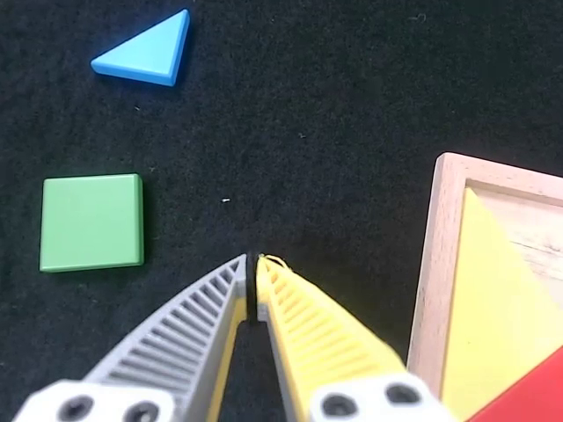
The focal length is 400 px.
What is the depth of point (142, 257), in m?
0.153
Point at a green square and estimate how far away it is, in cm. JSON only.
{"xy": [92, 214], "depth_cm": 15.2}
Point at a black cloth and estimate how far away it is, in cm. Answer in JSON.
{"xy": [311, 112], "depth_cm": 17.6}
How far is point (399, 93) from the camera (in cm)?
18.0
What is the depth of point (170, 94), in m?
0.174
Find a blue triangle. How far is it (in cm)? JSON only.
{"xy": [149, 57], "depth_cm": 17.1}
